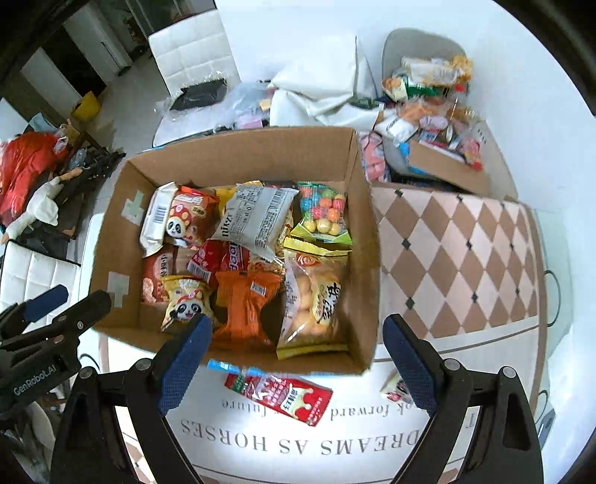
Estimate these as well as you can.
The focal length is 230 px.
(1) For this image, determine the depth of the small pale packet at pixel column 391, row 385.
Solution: about 0.268 m
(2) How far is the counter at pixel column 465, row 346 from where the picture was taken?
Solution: about 0.269 m
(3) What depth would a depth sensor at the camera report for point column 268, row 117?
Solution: about 0.745 m
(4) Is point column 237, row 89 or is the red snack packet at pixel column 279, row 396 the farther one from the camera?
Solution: point column 237, row 89
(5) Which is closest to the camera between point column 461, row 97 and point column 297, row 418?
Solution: point column 297, row 418
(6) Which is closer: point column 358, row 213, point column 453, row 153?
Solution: point column 358, row 213
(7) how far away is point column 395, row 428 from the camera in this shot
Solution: about 0.247 m
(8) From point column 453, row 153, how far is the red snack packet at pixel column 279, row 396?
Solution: about 0.940 m
